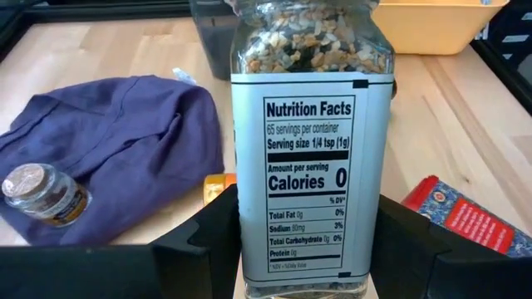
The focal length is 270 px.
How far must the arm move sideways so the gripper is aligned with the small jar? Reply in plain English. Looks like 19.7 centimeters to the left.
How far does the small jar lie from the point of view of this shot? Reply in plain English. The depth is 21.5 centimeters.
